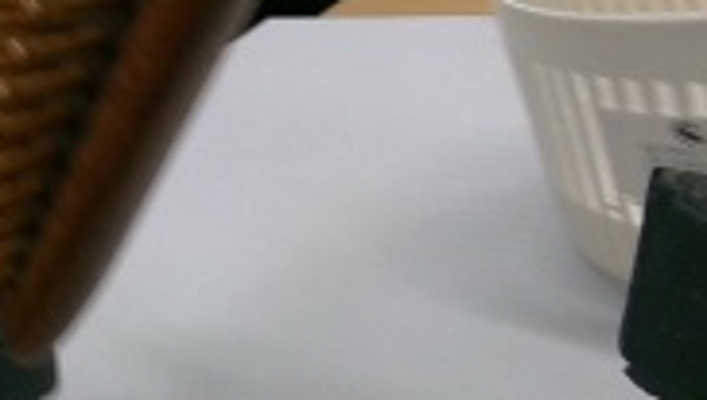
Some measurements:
Relative to the camera, is pixel x=168, y=285 nearer than pixel x=440, y=17? Format: JSON
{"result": true}

From where the camera stands, is pixel x=495, y=161 or pixel x=514, y=374 closer? Format: JSON
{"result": "pixel x=514, y=374"}

Is pixel x=499, y=137 more remote from the camera than pixel x=192, y=145? Format: JSON
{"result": false}

Between pixel x=440, y=17 and pixel x=541, y=355, what's the distance, in cm? Format: JSON
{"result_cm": 31.7}

